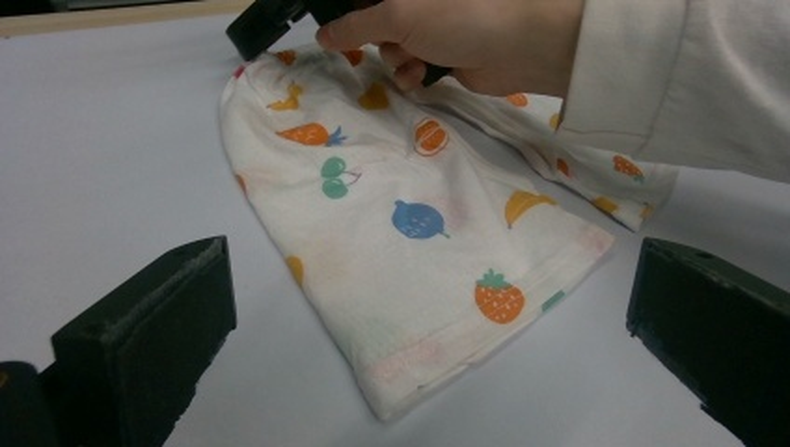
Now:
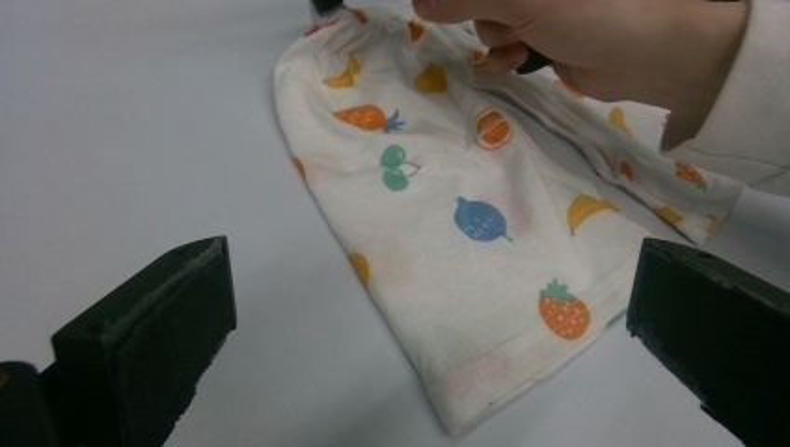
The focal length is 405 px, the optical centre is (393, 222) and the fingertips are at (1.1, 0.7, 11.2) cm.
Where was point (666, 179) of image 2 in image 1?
[602, 173]
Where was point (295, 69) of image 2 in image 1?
[238, 96]
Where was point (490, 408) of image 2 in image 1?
[421, 392]
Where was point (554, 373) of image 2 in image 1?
[488, 356]
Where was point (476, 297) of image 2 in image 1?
[410, 290]
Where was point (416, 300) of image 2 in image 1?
[350, 296]
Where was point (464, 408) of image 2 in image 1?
[393, 393]
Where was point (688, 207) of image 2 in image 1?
[623, 196]
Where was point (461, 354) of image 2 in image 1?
[392, 343]
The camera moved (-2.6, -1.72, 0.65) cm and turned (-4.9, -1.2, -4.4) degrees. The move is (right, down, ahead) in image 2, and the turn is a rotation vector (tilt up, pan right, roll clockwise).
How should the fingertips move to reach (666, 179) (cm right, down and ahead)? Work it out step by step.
In image 1: (602, 173)
Lens distortion: small
Without the rotation = (602, 173) rotated by (4.9, 1.2, 4.4) degrees = (620, 154)
Disparity in x = 620 − 666 = -46 px
Pixels from centre = 620 − 393 = 227 px
Depth = (focal length × move right − pixels from centre × move ahead) / disparity = (405 × (-2.6) − 227 × 0.65) / (-46) = (-1053 − 147.55) / (-46) = -1200.55 / (-46) = 26.1 cm
Right of the camera ≈ 17.8 cm
Down from the camera ≈ -2.8 cm
Offset = (right, down, depth) − fingertips = (17.8, -2.8, 26.1) − (1.1, 0.7, 11.2) = (16.7, -3.5, 14.9) cm
Between the fingers? no
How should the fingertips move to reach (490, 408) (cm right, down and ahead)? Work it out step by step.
In image 1: (421, 392)
Lens distortion: small
Without the rotation = (421, 392) rotated by (4.9, 1.2, 4.4) degrees = (417, 355)
Disparity in x = 417 − 490 = -73 px
Pixels from centre = 417 − 393 = 24 px
Depth = (focal length × move right − pixels from centre × move ahead) / disparity = (405 × (-2.6) − 24 × 0.65) / (-73) = (-1053 − 15.6) / (-73) = -1068.6 / (-73) = 14.6 cm
Right of the camera = (x − centre x) × depth / focal length = (490 − 393) × 14.6 / 405 = 3.5 cm
Down from the camera = (y − centre y) × depth / focal length = (408 − 222) × 14.6 / 405 = 6.7 cm
Offset = (right, down, depth) − fingertips = (3.5, 6.7, 14.6) − (1.1, 0.7, 11.2) = (2.4, 6.0, 3.4) cm
Between the fingers? no
